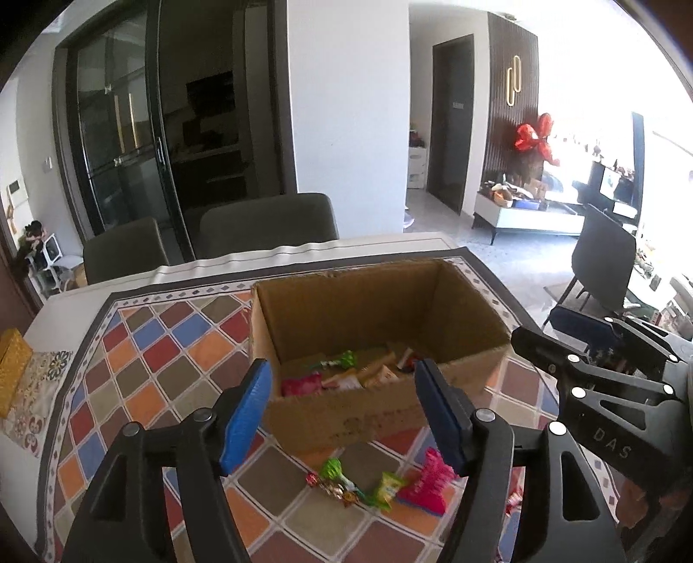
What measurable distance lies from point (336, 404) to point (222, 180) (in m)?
3.304

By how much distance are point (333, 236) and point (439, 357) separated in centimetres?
44.4

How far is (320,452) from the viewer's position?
27.2cm

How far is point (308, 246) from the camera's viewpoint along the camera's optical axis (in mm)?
651

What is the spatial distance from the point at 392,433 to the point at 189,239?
1608 millimetres

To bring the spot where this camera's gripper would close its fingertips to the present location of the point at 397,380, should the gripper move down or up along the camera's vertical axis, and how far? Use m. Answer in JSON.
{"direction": "down", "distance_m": 0.027}

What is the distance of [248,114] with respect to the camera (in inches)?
45.49

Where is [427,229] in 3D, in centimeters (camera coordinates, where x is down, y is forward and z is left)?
(-61.6, 236.9, -79.4)

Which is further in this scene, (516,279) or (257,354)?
(516,279)

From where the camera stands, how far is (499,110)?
1650 millimetres

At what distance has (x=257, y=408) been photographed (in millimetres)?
99

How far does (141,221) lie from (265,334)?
2.351 ft

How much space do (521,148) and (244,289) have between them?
263.2cm

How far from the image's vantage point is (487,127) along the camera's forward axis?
5.868 ft

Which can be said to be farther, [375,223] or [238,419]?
[375,223]

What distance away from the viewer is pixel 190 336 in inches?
16.37

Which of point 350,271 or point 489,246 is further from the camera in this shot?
point 489,246

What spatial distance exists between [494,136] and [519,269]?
1.242 m

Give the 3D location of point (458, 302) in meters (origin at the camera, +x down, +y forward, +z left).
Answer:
(0.010, 0.295, -0.136)

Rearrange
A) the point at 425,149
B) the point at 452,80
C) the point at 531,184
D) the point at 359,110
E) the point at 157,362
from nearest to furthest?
the point at 157,362 < the point at 359,110 < the point at 531,184 < the point at 452,80 < the point at 425,149

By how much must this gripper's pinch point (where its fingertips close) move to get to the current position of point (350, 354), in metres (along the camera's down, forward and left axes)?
(0.046, 0.222, -0.010)

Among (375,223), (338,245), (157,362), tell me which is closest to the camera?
(157,362)

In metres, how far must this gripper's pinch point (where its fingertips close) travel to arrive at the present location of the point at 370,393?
0.070

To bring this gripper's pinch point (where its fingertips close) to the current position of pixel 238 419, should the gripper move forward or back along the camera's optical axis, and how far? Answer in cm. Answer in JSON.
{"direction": "back", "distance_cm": 5.0}

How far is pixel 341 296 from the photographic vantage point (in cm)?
30.9

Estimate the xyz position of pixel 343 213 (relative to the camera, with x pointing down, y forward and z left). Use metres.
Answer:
(-0.442, 1.400, 0.000)

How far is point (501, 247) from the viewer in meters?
2.093
